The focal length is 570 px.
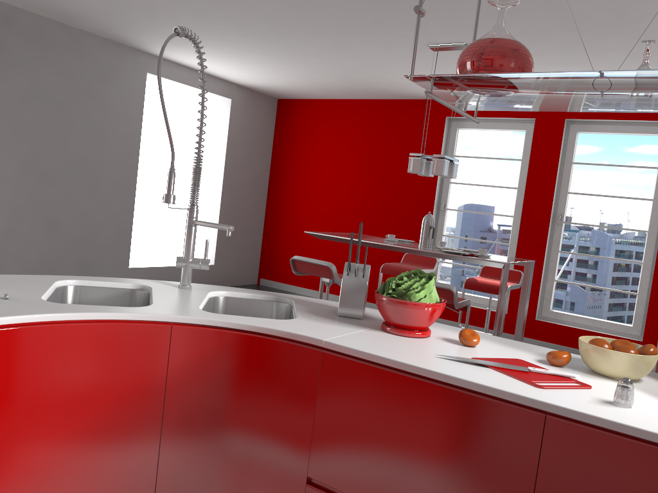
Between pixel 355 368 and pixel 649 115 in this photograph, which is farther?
pixel 649 115

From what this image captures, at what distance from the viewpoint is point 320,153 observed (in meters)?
7.49

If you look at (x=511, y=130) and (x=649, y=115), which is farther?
(x=511, y=130)

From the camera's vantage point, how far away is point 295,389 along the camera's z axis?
1630 millimetres

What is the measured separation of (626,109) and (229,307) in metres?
1.48

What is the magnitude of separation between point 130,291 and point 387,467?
115 centimetres

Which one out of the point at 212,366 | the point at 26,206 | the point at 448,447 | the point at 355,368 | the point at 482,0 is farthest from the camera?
the point at 26,206

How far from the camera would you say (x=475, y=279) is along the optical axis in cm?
509

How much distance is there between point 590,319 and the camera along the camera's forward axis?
5.81 meters

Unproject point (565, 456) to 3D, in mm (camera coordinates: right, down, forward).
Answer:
(515, 456, 1240)

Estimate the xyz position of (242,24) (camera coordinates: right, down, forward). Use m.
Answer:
(-0.69, -1.79, 4.58)

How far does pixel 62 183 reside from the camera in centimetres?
543

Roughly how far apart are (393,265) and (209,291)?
3.56 meters

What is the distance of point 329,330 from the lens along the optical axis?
171cm

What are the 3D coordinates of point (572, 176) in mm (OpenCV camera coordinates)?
(2527, -731, 5922)

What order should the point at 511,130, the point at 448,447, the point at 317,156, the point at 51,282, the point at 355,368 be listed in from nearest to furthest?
1. the point at 448,447
2. the point at 355,368
3. the point at 51,282
4. the point at 511,130
5. the point at 317,156

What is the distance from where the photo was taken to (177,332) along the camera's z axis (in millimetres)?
1669

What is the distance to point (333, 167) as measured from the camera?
738 cm

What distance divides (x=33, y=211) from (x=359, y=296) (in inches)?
172

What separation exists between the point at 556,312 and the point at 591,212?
1104mm

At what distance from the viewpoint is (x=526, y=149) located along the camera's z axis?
20.2 feet

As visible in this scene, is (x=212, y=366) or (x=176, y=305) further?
(x=176, y=305)

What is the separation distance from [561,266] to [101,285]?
201 inches
